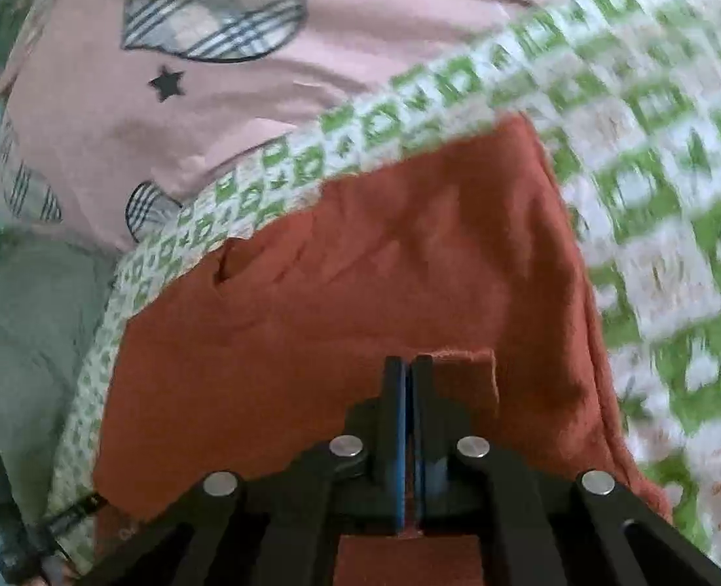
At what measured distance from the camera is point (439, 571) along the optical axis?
138mm

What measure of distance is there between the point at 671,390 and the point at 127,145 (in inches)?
22.54

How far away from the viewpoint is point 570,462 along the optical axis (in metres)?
0.119

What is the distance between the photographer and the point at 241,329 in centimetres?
31.4

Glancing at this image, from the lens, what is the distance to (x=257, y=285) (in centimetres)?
31.7

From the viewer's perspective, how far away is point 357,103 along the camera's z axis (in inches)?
14.53

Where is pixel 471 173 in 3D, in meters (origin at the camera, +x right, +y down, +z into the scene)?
(0.064, -0.070, 0.222)

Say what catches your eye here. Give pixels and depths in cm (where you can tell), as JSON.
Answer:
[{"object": "grey cloth", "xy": [14, 329]}, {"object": "garment", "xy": [355, 303], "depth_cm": 26.0}]

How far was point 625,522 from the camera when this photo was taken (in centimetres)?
5.3

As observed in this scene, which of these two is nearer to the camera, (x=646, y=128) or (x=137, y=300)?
(x=646, y=128)

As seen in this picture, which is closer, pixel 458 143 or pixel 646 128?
pixel 646 128

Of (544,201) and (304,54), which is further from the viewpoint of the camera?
(304,54)

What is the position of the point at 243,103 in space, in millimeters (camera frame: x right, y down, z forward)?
(-134, -205, 398)

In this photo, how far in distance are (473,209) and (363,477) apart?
0.567 feet

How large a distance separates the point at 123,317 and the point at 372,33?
1.583 feet

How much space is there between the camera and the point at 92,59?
0.342 m

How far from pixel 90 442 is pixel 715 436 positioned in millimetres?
608

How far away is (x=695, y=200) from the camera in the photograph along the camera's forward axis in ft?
0.458
